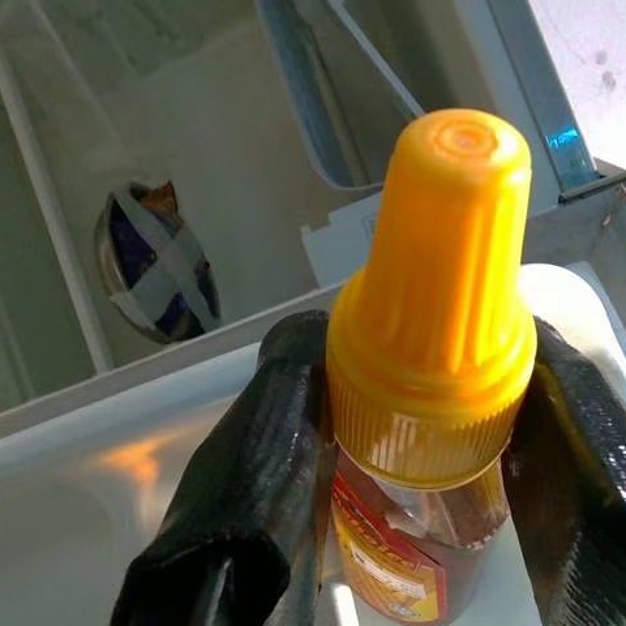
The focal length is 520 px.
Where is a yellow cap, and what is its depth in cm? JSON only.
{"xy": [432, 335], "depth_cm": 6.3}
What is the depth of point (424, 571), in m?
0.110
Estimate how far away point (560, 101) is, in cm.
26.6
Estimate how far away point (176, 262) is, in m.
0.455
